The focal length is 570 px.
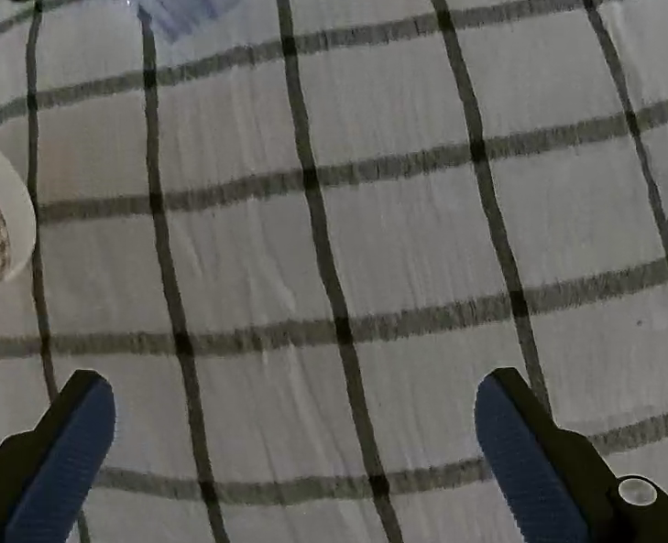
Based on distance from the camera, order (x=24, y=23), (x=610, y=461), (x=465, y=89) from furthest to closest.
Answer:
(x=24, y=23) → (x=465, y=89) → (x=610, y=461)

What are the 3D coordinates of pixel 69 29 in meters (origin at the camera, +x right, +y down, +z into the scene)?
(-0.118, -0.107, 0.215)

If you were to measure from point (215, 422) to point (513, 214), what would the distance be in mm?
123

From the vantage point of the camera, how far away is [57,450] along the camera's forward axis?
3.26 inches

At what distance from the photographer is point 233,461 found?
7.26 inches

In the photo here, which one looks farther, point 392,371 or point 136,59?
point 136,59

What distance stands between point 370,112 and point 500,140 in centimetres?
4.7

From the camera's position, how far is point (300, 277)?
18.9 centimetres

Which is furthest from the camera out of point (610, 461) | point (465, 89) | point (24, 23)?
point (24, 23)

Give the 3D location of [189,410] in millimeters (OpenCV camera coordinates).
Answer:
(-50, 49, 189)

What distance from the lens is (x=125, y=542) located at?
0.612ft

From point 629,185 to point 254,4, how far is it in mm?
158

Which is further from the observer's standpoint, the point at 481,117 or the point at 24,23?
the point at 24,23

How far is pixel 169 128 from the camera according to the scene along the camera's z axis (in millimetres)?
202

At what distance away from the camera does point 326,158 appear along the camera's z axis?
19.3 cm

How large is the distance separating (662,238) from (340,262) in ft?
0.372

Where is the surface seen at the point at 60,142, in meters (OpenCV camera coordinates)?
(-0.113, -0.052, 0.209)

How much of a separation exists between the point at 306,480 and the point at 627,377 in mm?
113

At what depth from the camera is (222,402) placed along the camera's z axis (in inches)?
7.38

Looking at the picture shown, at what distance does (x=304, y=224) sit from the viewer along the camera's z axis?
0.627ft

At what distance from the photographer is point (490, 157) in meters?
0.185

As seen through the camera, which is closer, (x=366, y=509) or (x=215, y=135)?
(x=366, y=509)

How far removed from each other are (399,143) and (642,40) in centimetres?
10.7
